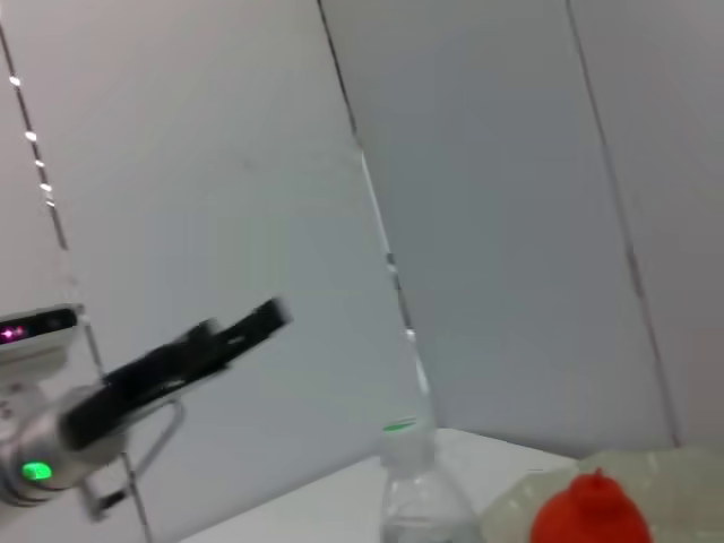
Guess how far the point at (648, 434) is from the lens. Answer: 0.664 m
Of the point at (700, 238) and the point at (412, 272), which has the smaller depth? Answer: The point at (700, 238)
Measure the point at (536, 515) to the point at (180, 131), straight line. Answer: 0.615 m
